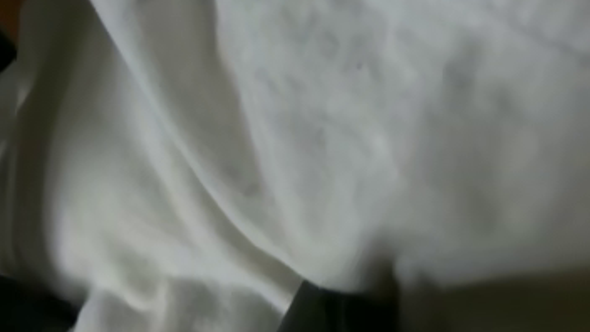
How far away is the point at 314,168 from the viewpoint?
108 mm

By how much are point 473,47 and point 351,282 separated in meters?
0.048

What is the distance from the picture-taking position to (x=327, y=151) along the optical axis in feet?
0.350

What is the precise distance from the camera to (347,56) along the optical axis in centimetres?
10.3

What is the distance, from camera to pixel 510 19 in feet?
0.282

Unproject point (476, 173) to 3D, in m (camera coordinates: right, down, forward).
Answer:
(0.031, 0.001, 0.092)

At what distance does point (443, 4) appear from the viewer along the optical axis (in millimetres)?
93

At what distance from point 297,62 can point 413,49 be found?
0.079ft

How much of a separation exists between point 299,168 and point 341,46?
0.026 meters

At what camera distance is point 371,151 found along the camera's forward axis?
0.333 ft

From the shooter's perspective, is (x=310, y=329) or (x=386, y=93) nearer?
(x=310, y=329)

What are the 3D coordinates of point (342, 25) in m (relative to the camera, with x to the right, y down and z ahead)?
(0.009, -0.027, 0.103)

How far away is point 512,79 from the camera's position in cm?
8.7

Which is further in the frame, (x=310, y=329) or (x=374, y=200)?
(x=374, y=200)

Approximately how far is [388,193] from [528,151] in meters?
0.026

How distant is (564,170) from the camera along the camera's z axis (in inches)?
3.27

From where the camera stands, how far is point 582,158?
81 millimetres

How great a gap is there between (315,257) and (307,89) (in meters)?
0.033

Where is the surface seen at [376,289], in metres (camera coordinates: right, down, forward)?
(0.015, 0.022, 0.100)
